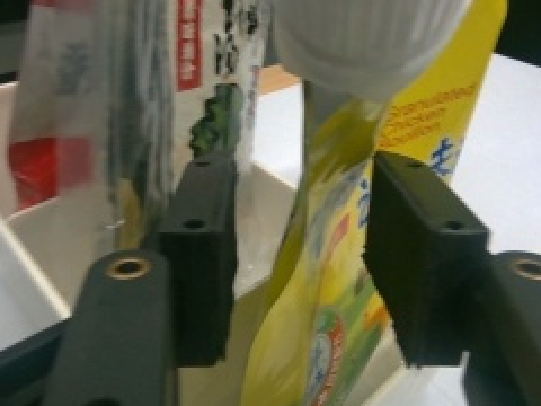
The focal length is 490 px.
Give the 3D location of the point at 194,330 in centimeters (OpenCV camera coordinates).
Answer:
(-1.3, 2.2, 8.2)

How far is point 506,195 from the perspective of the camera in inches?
14.55

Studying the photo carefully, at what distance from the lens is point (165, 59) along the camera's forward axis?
14.0cm

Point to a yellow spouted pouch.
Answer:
(325, 283)

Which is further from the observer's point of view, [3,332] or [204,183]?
[3,332]

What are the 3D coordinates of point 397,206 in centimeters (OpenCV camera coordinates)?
(2.4, 0.1, 9.2)

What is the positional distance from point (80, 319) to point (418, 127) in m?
0.106

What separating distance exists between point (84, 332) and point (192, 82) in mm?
104

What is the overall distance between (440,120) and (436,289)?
0.258 feet

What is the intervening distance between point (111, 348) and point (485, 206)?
1.131 ft

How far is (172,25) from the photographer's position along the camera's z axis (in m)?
0.138

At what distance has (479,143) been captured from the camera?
43.6cm

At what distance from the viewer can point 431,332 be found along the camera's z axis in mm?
83

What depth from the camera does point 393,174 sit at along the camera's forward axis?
0.098m

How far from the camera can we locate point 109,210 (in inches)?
5.78

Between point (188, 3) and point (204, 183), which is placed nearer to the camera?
point (204, 183)

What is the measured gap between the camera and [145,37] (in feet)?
0.437

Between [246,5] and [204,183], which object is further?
[246,5]
